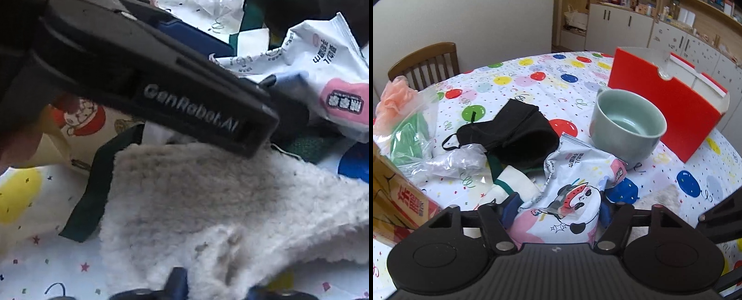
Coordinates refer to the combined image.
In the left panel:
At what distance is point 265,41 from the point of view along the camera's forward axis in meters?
0.236

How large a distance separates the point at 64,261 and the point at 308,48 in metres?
0.184

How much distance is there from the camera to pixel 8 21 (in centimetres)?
10.0

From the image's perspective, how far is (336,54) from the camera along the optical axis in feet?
0.574

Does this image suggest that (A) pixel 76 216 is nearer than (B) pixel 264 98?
No

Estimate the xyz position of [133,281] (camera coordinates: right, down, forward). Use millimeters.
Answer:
(-20, 49, 132)

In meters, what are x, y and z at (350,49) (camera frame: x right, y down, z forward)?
(0.084, -0.054, 0.171)

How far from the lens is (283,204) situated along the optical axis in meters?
0.136

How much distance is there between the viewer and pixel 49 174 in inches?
9.61

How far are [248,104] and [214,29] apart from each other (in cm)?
20.0

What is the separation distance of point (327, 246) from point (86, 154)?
0.146 metres

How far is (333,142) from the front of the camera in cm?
19.6

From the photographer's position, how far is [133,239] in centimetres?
13.4

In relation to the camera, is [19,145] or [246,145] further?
[19,145]

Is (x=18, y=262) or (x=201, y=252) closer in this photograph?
(x=201, y=252)

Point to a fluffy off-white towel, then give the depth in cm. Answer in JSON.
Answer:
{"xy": [248, 210], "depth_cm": 13.5}

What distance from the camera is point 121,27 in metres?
0.115

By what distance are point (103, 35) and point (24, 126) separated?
0.247 feet
